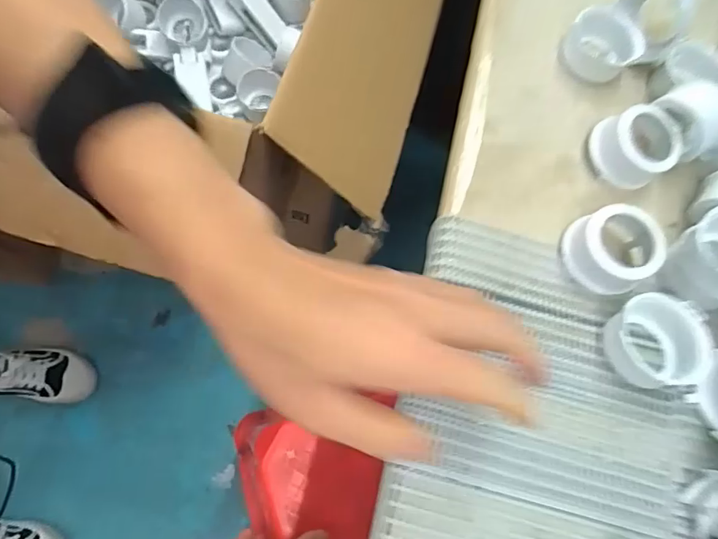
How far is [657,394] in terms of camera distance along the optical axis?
283 millimetres

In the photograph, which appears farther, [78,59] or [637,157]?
[637,157]

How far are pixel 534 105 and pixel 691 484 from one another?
264 mm

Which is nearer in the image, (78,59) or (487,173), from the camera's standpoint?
(78,59)

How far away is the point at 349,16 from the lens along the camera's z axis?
82.0cm

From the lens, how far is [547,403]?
0.901 ft

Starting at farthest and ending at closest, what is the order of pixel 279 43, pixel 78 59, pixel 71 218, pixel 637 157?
1. pixel 279 43
2. pixel 71 218
3. pixel 637 157
4. pixel 78 59

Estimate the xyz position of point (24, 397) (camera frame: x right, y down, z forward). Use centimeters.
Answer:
(-59.1, 22.7, 83.9)

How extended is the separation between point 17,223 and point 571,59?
0.506 metres

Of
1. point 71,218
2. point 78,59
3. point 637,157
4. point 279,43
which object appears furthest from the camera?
point 279,43

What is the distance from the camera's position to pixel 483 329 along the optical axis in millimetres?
198

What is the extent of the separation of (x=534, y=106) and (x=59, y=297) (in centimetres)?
96.2

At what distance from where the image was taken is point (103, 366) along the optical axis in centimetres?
92.4

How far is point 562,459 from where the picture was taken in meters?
0.265

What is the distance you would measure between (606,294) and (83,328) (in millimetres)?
963

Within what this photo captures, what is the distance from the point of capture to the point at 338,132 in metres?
1.030

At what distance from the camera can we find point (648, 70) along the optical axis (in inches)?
14.90

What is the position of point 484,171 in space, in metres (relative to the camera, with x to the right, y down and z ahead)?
(0.085, -0.066, 0.322)

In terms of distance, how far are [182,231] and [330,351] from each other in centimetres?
6.9

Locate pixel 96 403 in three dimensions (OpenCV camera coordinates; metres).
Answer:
(-0.495, 0.254, 0.895)

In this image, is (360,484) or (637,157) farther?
(360,484)

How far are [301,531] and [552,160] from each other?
410mm

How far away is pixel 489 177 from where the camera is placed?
12.70 inches
